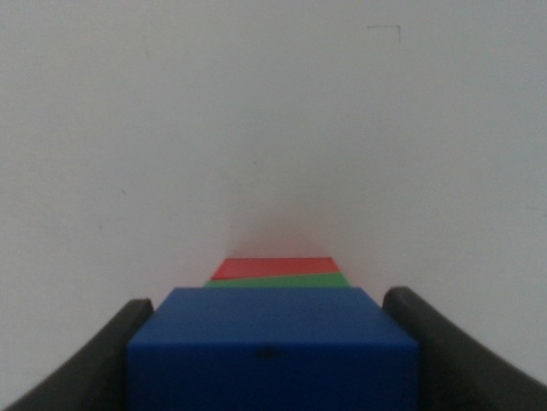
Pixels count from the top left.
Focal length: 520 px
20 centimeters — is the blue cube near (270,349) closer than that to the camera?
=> yes
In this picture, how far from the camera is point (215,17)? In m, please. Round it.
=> 0.24 meters
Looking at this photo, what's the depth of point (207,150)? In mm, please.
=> 238 millimeters
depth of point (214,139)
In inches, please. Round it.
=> 9 inches
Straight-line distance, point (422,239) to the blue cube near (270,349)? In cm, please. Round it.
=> 16 centimeters
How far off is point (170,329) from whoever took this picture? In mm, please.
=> 112 millimeters
